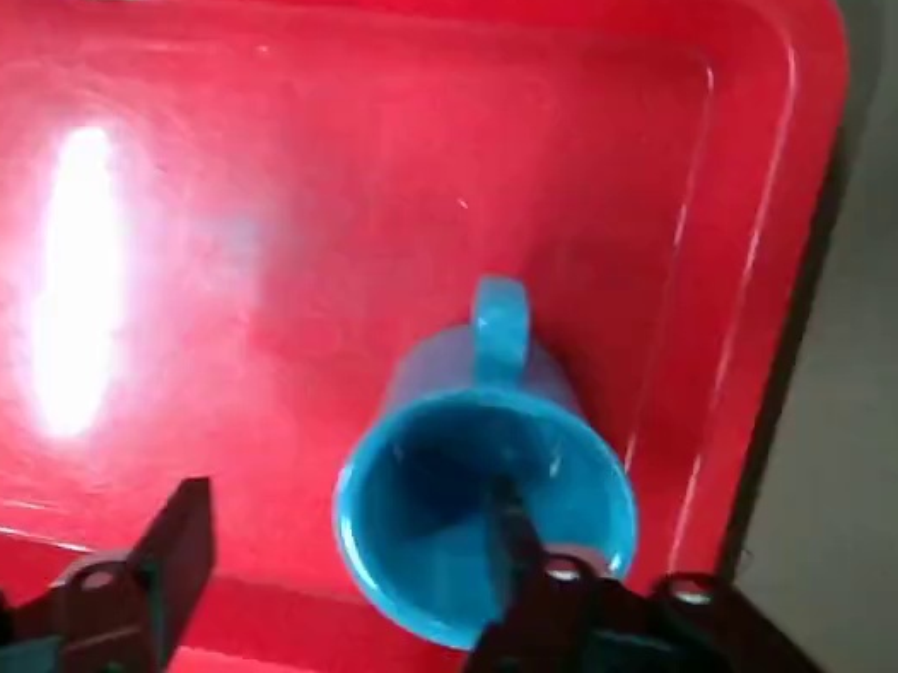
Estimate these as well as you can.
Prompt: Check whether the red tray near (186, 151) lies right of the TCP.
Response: No

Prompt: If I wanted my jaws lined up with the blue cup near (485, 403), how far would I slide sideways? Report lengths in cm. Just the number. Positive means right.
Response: 3.3

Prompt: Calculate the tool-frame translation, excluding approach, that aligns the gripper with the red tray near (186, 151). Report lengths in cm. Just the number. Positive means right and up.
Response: -6.1, 8.5

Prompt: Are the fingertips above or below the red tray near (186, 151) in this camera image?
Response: Below

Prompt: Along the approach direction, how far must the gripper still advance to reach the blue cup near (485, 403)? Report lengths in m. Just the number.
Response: 0.011

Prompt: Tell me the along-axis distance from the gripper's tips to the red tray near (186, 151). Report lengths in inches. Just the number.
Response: 3.2

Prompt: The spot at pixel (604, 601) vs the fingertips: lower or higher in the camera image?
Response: Lower

